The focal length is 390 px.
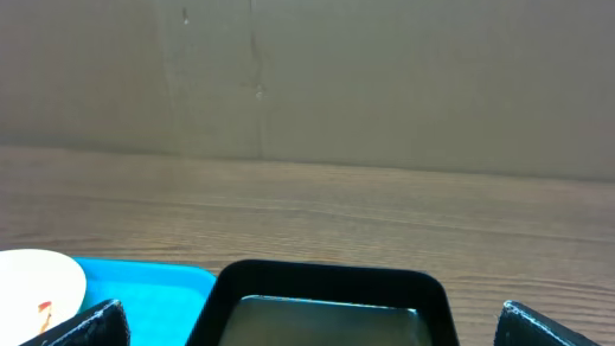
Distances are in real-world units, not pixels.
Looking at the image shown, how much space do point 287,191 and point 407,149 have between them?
0.203 metres

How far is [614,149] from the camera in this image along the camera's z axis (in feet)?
1.839

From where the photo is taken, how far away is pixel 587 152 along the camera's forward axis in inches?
22.34

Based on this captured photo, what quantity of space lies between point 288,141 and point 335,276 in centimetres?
33.3

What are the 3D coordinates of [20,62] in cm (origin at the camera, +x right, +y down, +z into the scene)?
(-48.6, -18.8, 65.2)

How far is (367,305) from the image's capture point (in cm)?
34.2

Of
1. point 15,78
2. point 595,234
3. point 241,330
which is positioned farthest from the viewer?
point 15,78

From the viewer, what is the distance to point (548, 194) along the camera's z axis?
0.547 m

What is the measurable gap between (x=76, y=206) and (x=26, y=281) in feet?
0.572

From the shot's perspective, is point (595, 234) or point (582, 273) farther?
point (595, 234)

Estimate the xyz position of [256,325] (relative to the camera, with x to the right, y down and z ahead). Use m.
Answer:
(-0.043, 0.130, 0.324)

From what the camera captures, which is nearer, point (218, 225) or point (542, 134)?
point (218, 225)

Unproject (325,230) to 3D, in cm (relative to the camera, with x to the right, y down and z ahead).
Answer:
(2.2, 7.0, 46.6)

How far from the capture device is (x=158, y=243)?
0.440m

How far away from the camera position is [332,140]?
0.618m

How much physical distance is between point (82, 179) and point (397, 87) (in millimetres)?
502

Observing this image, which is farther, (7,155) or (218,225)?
(7,155)

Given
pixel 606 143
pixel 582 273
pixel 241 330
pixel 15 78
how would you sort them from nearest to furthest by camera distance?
1. pixel 241 330
2. pixel 582 273
3. pixel 606 143
4. pixel 15 78

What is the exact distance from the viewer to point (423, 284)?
0.320 m

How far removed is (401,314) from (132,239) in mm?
312

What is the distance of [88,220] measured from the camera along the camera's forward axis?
1.586 feet

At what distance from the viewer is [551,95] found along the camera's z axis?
0.540 metres

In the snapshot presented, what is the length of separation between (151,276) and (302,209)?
206mm
